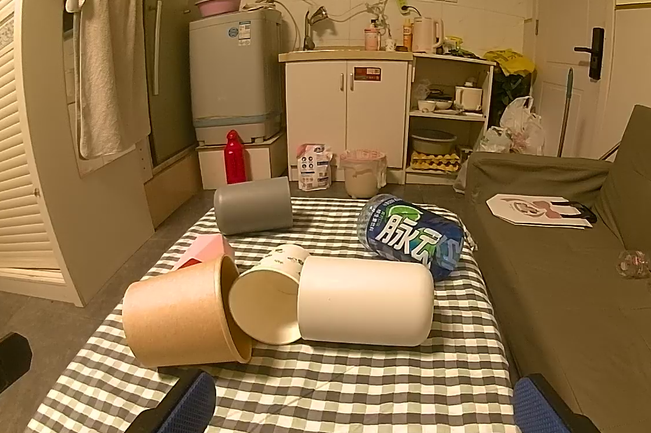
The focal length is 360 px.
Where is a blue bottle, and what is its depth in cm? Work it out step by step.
Location: (396, 228)
Edge pixels: (360, 213), (459, 257)
Apparent size = sqrt((459 - 360)^2 + (257 - 213)^2) = 108 px
Physical size: about 11.8 cm
Distance = focal length * physical size / apparent size = 360 * 11.8 / 108 = 39.3 cm
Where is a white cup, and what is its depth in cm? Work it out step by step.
Location: (264, 294)
Edge pixels: (231, 288), (297, 295)
Apparent size = sqrt((297 - 231)^2 + (295 - 288)^2) = 66 px
Physical size: about 5.2 cm
Distance = focal length * physical size / apparent size = 360 * 5.2 / 66 = 28.4 cm
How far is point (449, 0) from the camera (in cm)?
176.2
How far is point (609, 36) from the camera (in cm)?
99.4
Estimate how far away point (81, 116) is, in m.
0.894
